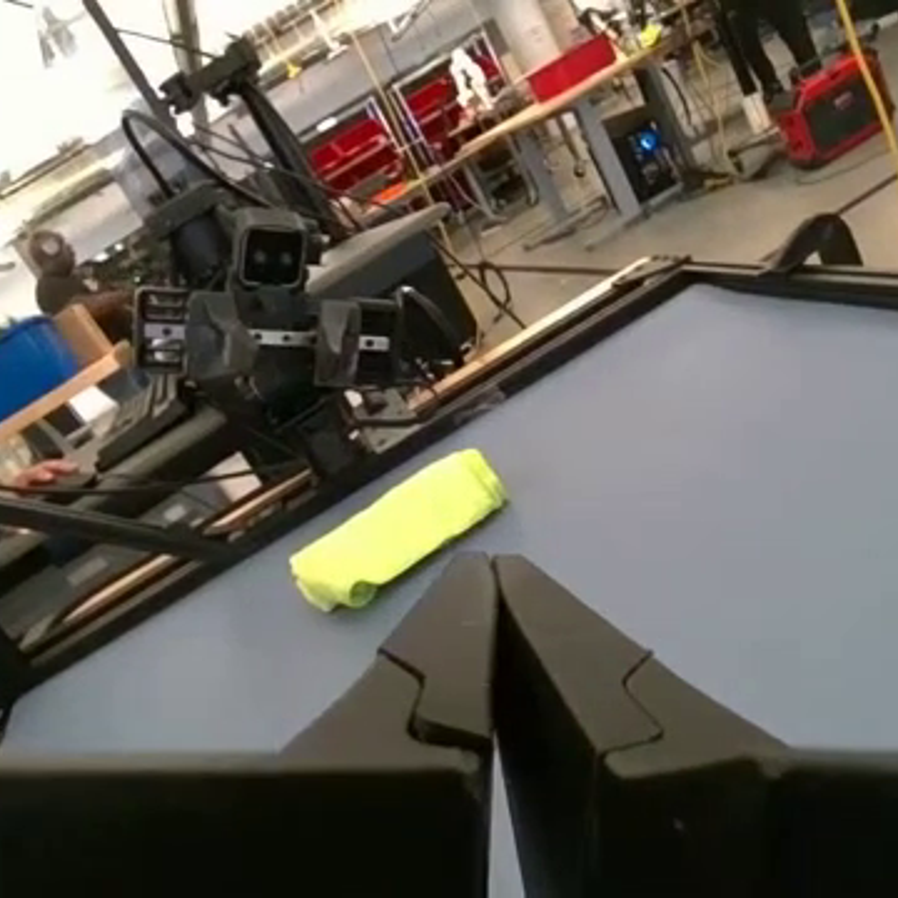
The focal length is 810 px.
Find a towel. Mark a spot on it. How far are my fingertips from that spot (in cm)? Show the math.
Where the fingertips would meet: pixel (479, 592), depth ≈ 10.9 cm
Towel: pixel (400, 530), depth ≈ 55.3 cm
Forward = object depth - fingertip depth = 55.3 - 10.9 = 44.4 cm
Right of the fingertips ≈ -1.1 cm
Down from the fingertips ≈ 3.3 cm
Straight-line distance = √(forward² + right² + down²) = √(44.4² + (-1.1)² + 3.3²) = 44.5 cm
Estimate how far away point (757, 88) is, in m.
4.46
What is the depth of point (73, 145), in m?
4.24
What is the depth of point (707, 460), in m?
0.49
